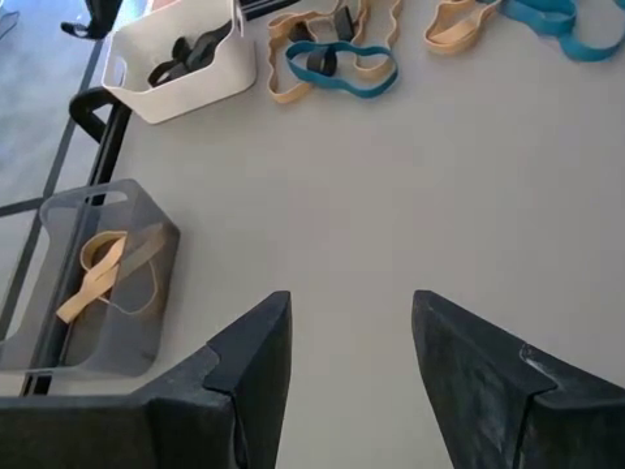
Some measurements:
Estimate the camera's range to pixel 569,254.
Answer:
Seen from the camera, pixel 569,254 lies at a depth of 338 mm.
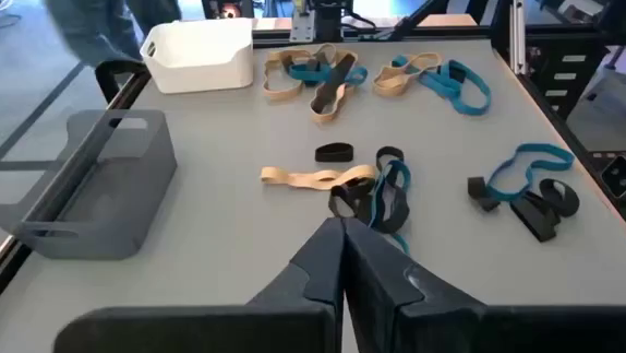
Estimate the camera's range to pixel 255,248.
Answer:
Seen from the camera, pixel 255,248 lies at a depth of 409 mm.
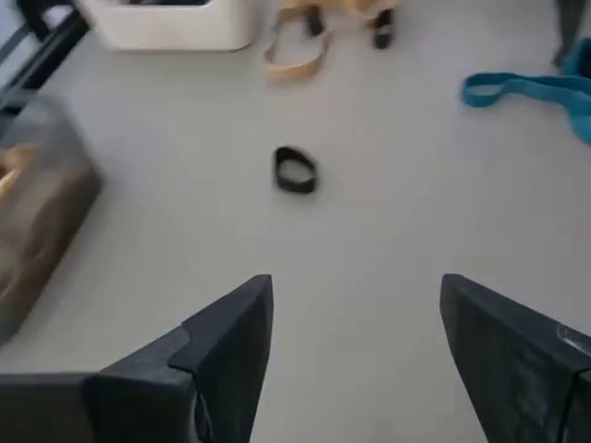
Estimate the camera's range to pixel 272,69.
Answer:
Seen from the camera, pixel 272,69 lies at a depth of 436 mm.
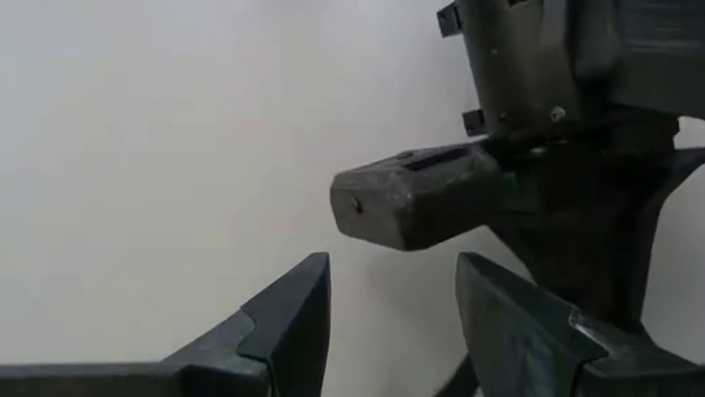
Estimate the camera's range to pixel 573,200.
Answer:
Seen from the camera, pixel 573,200 lies at a depth of 143 mm.
